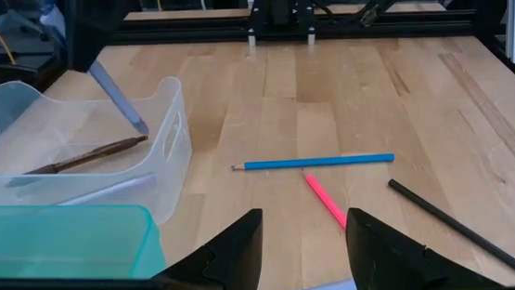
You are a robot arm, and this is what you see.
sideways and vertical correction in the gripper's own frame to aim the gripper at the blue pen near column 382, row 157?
right: 9.9 centimetres; down: 4.1 centimetres
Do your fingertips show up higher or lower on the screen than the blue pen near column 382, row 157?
lower
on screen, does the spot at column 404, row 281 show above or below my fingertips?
below
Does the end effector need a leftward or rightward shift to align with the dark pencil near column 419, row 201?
right
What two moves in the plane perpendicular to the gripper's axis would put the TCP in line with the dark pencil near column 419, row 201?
right: 12.0 centimetres; down: 6.6 centimetres
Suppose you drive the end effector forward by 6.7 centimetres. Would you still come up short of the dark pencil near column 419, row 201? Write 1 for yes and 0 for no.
1
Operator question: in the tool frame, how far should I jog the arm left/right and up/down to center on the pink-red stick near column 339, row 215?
right: 4.3 centimetres; down: 7.5 centimetres
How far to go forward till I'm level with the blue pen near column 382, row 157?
~21.0 centimetres
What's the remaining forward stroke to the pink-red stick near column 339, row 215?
~14.5 centimetres
